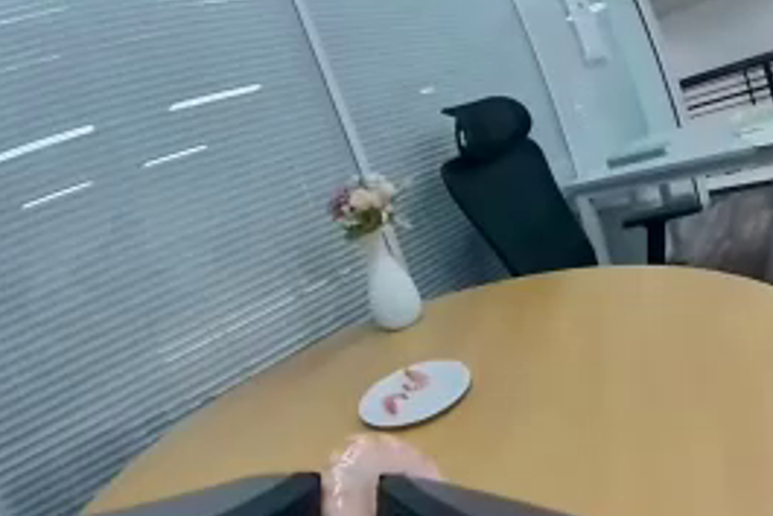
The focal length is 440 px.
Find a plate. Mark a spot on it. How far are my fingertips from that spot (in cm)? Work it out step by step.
Where the fingertips would meet: at (319, 469), depth ~ 10.7 cm
Plate: at (398, 400), depth ~ 56.3 cm
Forward = object depth - fingertip depth = 56.3 - 10.7 = 45.6 cm
Right of the fingertips ~ 7.5 cm
Down from the fingertips ~ 13.0 cm
Distance = sqrt(forward**2 + right**2 + down**2) = sqrt(45.6**2 + 7.5**2 + 13.0**2) = 48.0 cm
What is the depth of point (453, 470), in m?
0.40
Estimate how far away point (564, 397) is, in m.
0.43
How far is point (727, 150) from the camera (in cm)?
115.3
